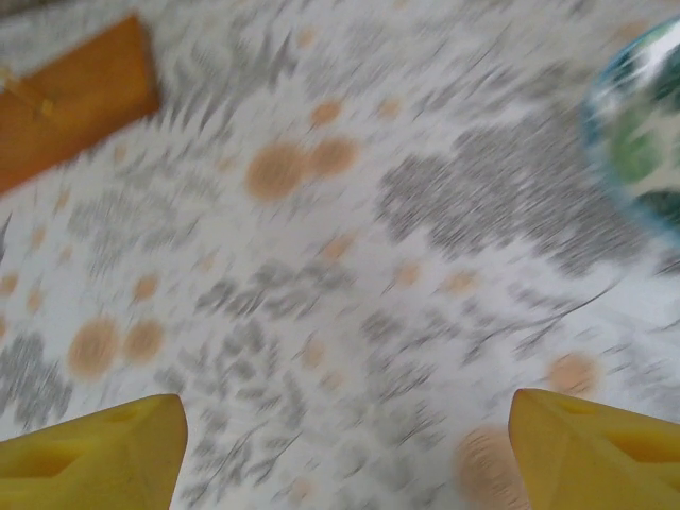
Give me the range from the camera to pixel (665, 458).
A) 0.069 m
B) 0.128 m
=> A
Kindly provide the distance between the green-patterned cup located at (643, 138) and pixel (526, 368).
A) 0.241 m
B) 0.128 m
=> B
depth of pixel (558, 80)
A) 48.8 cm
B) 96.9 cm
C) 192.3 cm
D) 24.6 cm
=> D
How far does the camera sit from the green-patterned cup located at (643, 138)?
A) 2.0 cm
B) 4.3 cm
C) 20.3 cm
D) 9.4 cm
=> C
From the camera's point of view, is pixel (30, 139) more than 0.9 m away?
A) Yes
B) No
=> B
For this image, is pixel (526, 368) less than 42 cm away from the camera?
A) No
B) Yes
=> B
